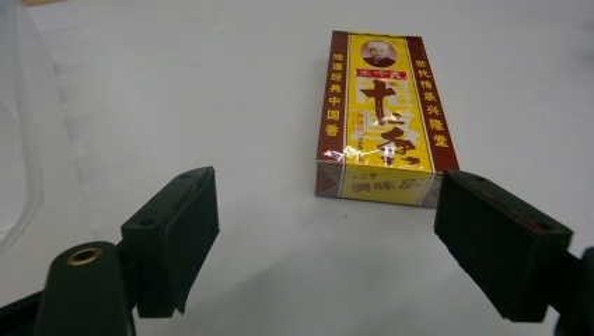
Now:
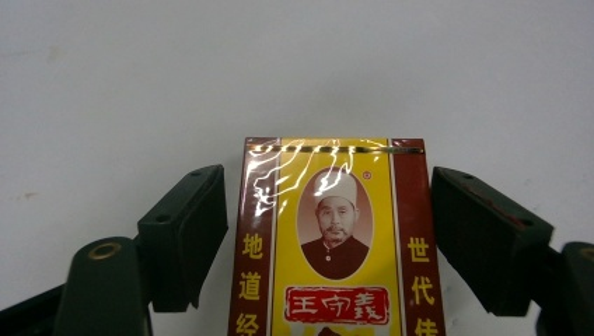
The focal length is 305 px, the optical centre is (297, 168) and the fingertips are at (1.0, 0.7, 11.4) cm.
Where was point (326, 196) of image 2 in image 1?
[374, 47]
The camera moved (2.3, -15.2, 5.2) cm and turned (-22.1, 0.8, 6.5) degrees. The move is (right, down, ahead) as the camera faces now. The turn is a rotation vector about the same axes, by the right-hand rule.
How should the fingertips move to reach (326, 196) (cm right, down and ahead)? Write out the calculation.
In image 1: (374, 47)
Lens distortion: small
Without the rotation = (374, 47) rotated by (22.1, -0.8, -6.5) degrees = (365, -134)
Disparity in y = -134 - 196 = -330 px
Pixels from centre = -134 - 168 = -302 px
Depth = (focal length × move down - pixels from centre × move ahead) / disparity = (305 × (-15.2) - (-302) × 5.2) / (-330) = (-4636 - (-1570.4)) / (-330) = -3065.6 / (-330) = 9.3 cm
Right of the camera = (x - centre x) × depth / focal length = (326 - 297) × 9.3 / 305 = 0.9 cm
Down from the camera = (y - centre y) × depth / focal length = (196 - 168) × 9.3 / 305 = 0.9 cm
From the fingertips = (right, down, depth) - fingertips = (0.9, 0.9, 9.3) - (1.0, 0.7, 11.4) = (-0.1, 0.2, -2.1) cm
Would the fingertips close on that exact spot? yes
